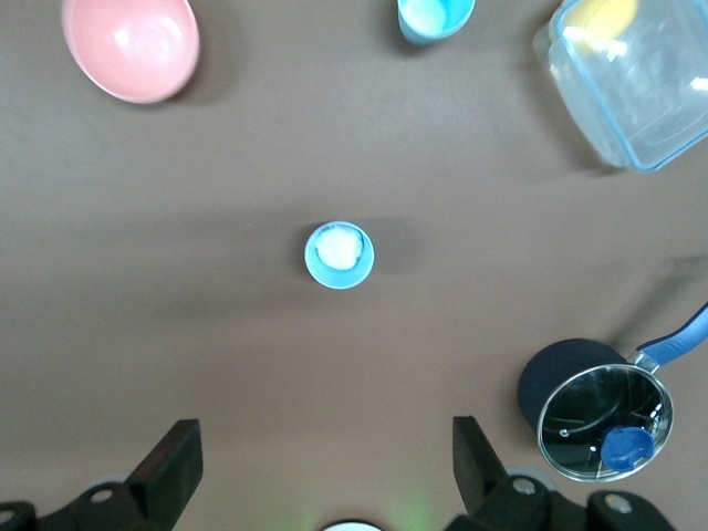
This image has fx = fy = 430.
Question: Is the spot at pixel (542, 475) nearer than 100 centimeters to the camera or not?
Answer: Yep

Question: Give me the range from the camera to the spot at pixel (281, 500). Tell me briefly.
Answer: 66.6 centimeters or so.

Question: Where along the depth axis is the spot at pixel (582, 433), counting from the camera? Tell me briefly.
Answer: Roughly 59.6 centimeters from the viewpoint.

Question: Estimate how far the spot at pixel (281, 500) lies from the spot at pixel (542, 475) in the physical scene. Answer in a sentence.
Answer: I get 40.8 centimeters.

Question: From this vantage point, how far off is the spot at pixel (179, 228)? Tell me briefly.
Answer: About 55.0 centimeters from the camera.

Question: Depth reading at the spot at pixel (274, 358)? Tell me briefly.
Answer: 60.1 centimeters.

